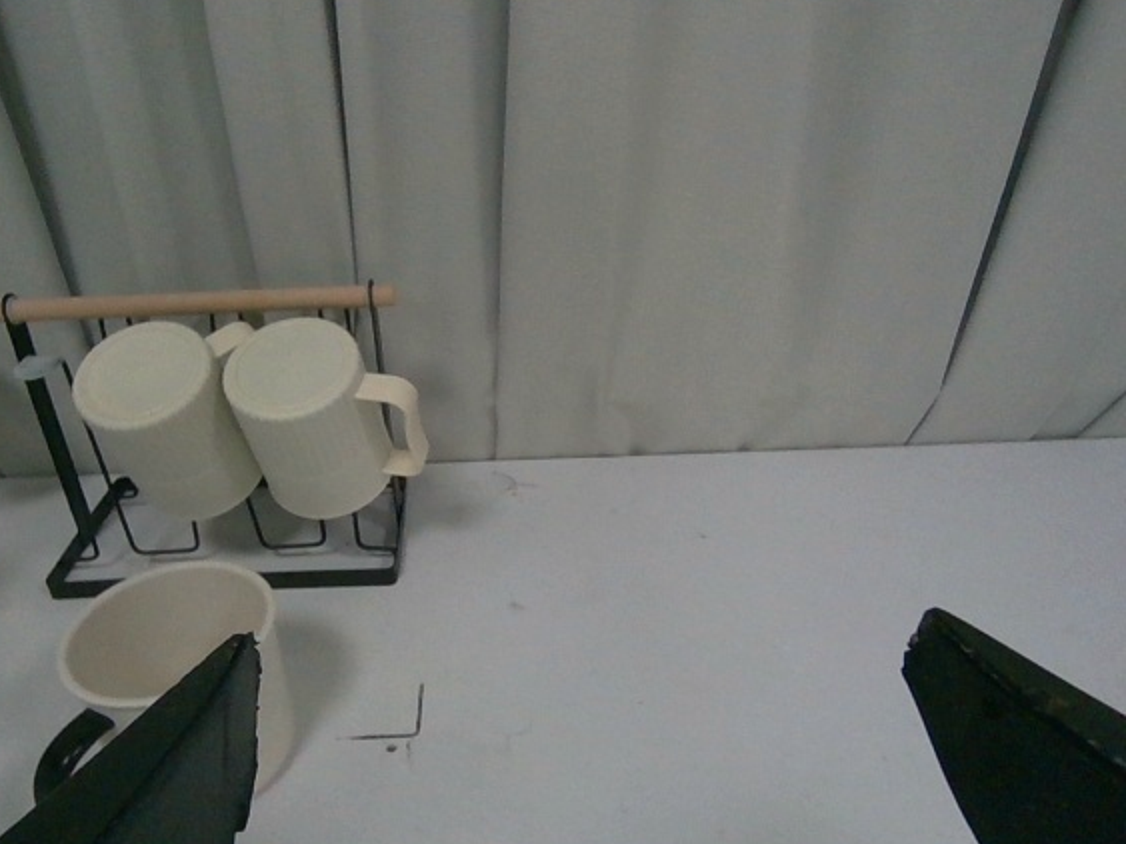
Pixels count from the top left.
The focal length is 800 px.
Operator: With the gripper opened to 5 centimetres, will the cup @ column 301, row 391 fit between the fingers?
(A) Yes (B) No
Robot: (B) No
